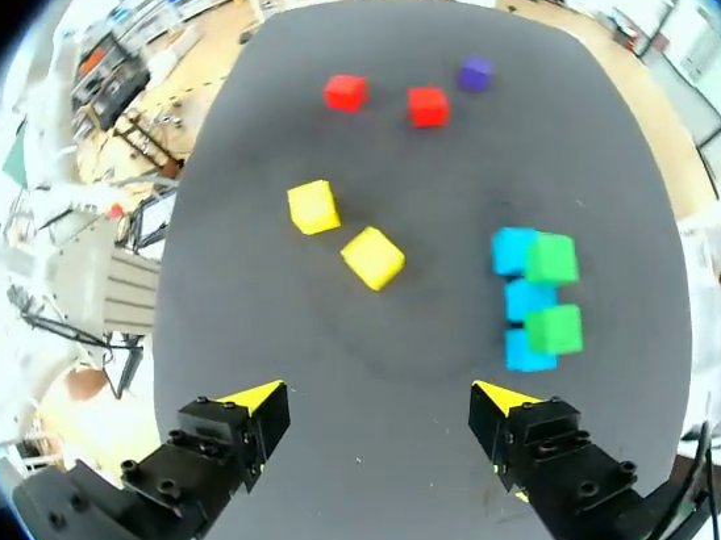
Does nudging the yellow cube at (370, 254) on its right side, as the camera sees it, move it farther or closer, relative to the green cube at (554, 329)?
farther
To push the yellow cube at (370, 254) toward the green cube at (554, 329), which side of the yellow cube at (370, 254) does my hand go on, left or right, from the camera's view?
left
